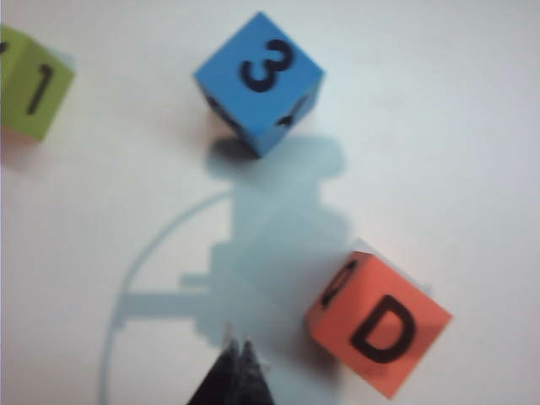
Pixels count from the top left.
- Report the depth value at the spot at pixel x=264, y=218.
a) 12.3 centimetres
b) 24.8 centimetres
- b)
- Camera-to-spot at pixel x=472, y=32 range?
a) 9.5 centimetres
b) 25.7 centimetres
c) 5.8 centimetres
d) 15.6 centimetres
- b)
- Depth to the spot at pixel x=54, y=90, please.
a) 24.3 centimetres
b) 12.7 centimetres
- a)
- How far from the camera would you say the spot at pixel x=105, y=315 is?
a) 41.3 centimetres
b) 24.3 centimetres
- b)
